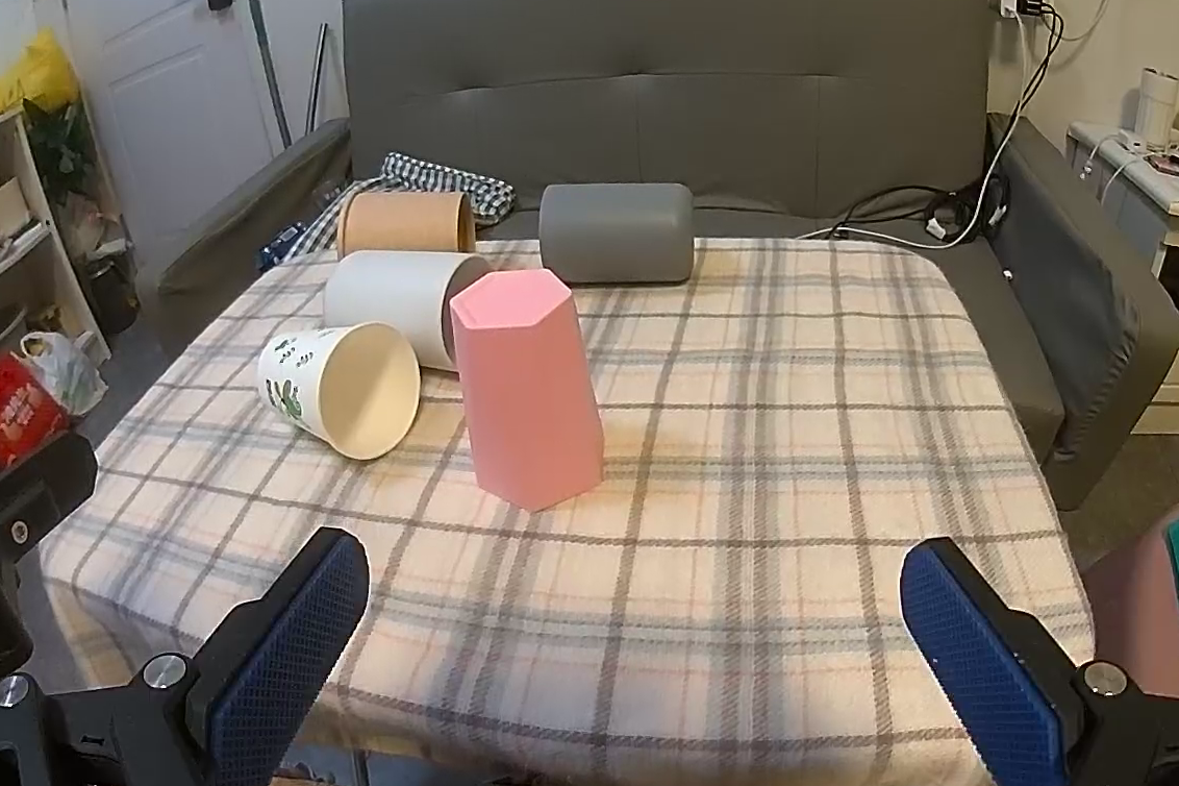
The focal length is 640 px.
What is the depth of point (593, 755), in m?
0.195
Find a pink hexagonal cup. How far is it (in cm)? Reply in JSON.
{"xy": [529, 387], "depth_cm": 26.1}
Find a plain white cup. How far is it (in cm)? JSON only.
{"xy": [404, 303], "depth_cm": 34.6}
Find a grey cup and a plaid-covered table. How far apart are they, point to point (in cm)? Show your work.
Grey cup: pixel (618, 246), depth ≈ 42.6 cm
Plaid-covered table: pixel (743, 538), depth ≈ 26.9 cm
Gap across the image ≈ 16.2 cm
Depth gap = 42.6 − 26.9 = 15.7 cm
Straight-line distance = √(gap across the image² + depth gap²) = √(16.2² + 15.7²) = 22.6 cm
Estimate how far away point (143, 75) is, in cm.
125.6
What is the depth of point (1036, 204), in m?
0.743
